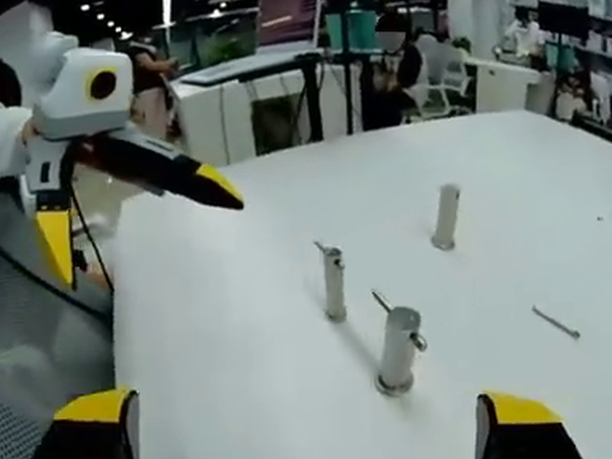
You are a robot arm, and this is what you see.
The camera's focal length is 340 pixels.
1. is the point at (422, 280) closer than 52 cm to the camera
yes
2. is the point at (245, 224) closer than 18 cm to the camera
no
3. is the point at (395, 366) closer than 8.2 cm to the camera
no
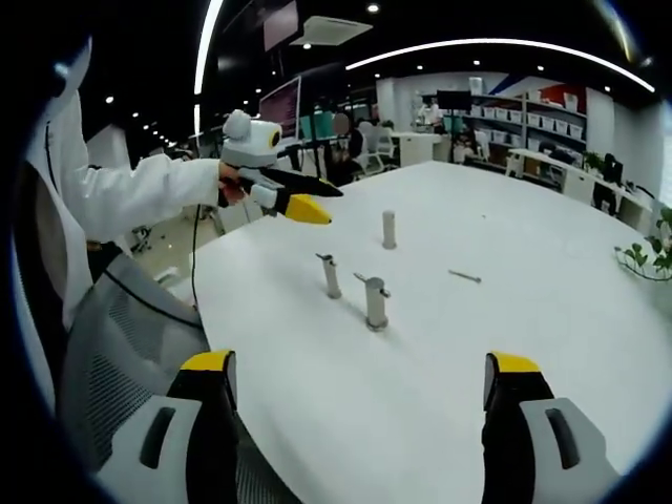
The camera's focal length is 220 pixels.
4. is the point at (427, 139) closer than 100 cm to the camera
no
5. is the point at (363, 160) closer than 300 cm to the camera
yes
6. is the point at (261, 354) closer than 40 cm to the camera
yes
